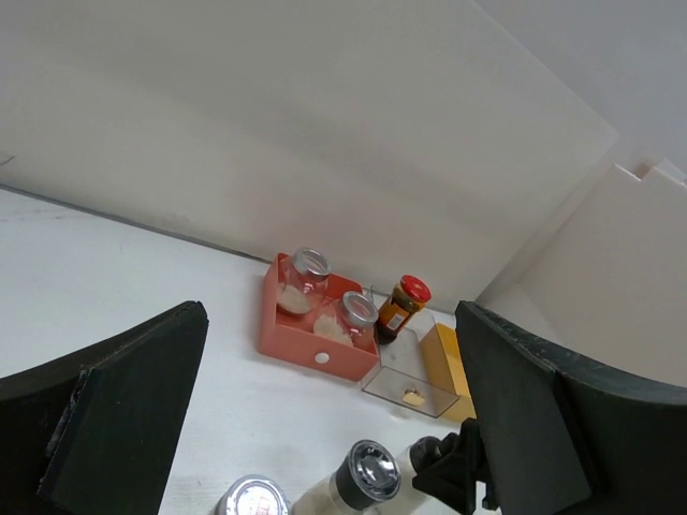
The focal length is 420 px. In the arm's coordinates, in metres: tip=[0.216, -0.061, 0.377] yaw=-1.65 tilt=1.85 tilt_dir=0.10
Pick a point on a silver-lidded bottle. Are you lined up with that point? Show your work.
Silver-lidded bottle: pixel (370, 472)
Where the gripper would land if lowered straight down: below the picture
Offset right in the picture: about 0.178 m
Offset up in the picture: about 0.123 m
Picture right, in the arm's axes = (cos(yaw), sin(yaw)) = (cos(-1.65), sin(-1.65)) = (-0.079, -0.997)
Picture up, in the arm's axes = (-sin(yaw), cos(yaw)) = (0.997, -0.079)
Move = offset right * picture right + offset up * picture up = 0.178 * (-0.079, -0.997) + 0.123 * (0.997, -0.079) = (0.109, -0.187) m
New position = tip + move = (0.216, -0.061) + (0.109, -0.187) = (0.325, -0.248) m
Length of the move = sqrt(0.109^2 + (-0.187)^2) = 0.216 m
Lined up (within 0.02 m)? 0.216 >= 0.02, so no
